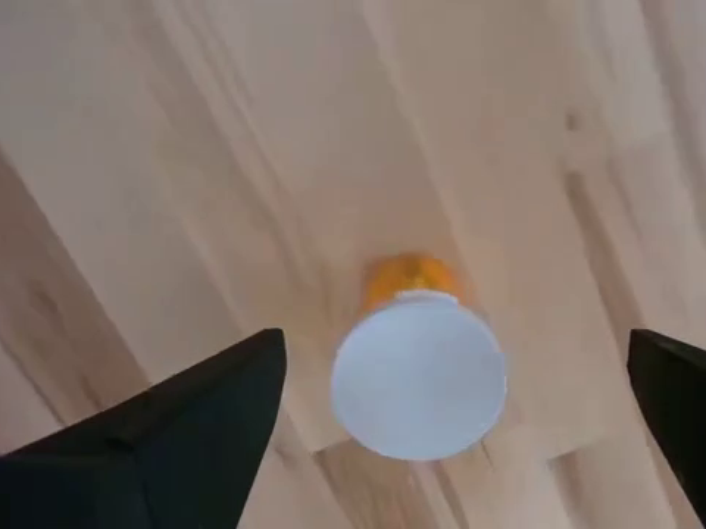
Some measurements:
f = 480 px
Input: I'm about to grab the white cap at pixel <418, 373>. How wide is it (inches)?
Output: Around 1.8in
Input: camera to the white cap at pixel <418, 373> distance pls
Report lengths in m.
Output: Around 0.119m
